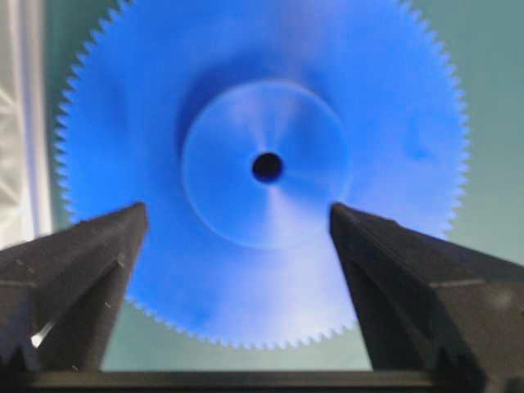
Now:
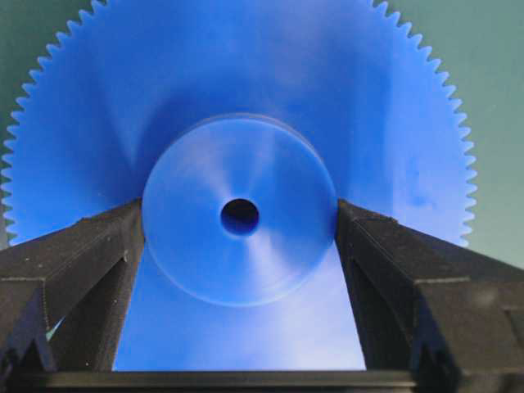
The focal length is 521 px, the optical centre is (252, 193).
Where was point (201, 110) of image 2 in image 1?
[236, 74]
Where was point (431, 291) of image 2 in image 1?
on the gripper
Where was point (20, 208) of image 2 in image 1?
[72, 157]
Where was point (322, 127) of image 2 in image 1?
[342, 93]
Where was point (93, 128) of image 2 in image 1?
[141, 88]
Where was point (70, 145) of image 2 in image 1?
[120, 102]
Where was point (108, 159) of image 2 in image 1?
[153, 115]
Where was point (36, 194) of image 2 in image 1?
[87, 145]
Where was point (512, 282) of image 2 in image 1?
on the gripper
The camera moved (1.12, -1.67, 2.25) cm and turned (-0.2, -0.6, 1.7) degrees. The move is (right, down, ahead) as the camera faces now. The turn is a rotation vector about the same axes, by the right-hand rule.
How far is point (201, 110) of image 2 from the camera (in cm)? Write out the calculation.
In image 1: (236, 74)
Lens distortion: small
Without the rotation = (236, 74) rotated by (0.2, 0.6, -1.7) degrees = (238, 73)
Shift in x = 238 - 201 = 37 px
Pixels from centre = 238 - 252 = -14 px
Depth = (focal length · move right - pixels from centre · move ahead) / shift = (521 · 1.12 - (-14) · 2.25) / 37 = (583.52 - (-31.5)) / 37 = 615.02 / 37 = 16.6 cm
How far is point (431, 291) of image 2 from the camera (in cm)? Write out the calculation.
In image 1: it moves with the camera, so can't triangulate
Depth ≈ 9.4 cm
